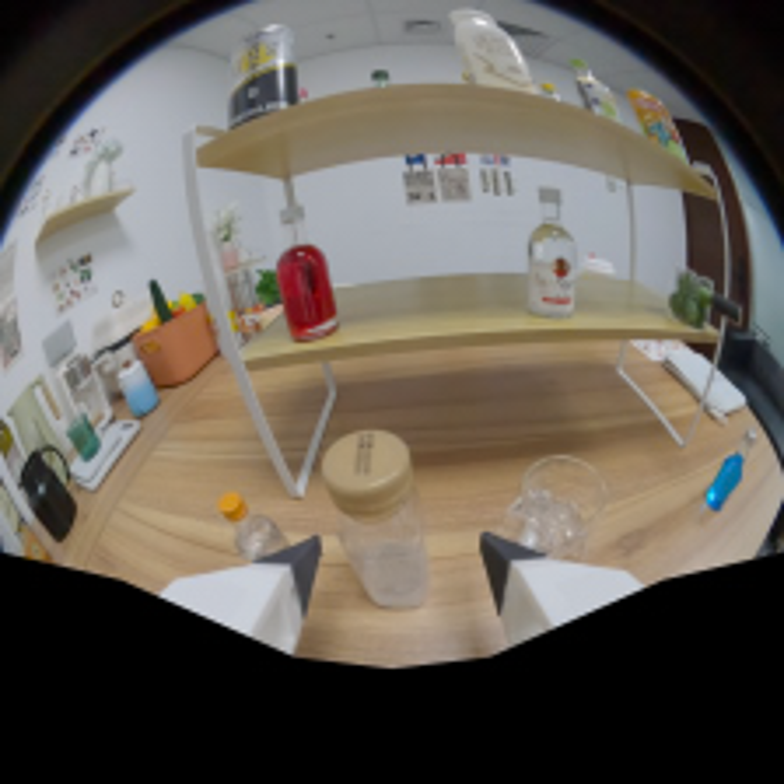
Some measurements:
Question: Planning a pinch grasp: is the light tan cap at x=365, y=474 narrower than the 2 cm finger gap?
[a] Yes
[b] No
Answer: b

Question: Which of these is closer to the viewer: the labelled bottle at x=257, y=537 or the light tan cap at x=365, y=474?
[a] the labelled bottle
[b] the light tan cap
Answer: b

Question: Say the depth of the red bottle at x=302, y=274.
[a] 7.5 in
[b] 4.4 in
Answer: a

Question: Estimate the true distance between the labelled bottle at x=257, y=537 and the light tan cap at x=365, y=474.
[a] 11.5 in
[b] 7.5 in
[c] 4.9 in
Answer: c

